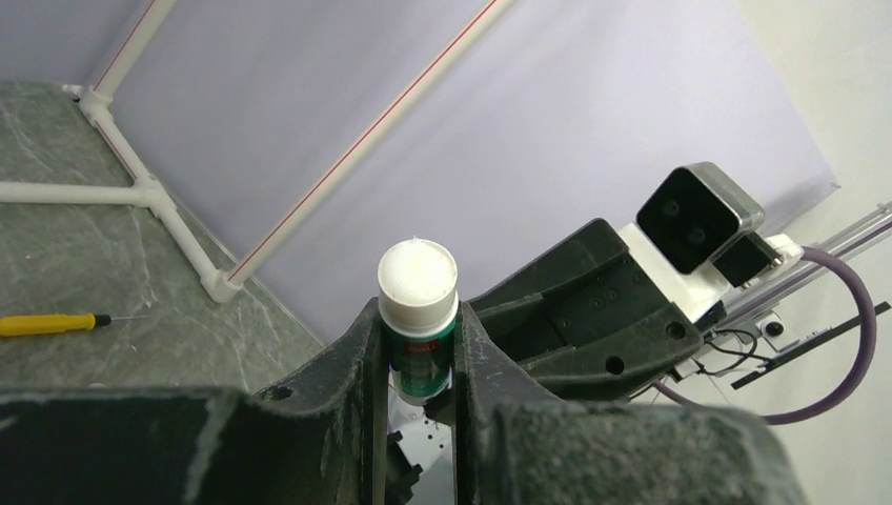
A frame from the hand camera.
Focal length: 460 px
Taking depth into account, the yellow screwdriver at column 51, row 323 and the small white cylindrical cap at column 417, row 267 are 564 millimetres apart.
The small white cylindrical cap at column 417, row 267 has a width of 17 millimetres.
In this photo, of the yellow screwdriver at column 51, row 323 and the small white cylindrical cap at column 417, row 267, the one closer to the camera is the small white cylindrical cap.
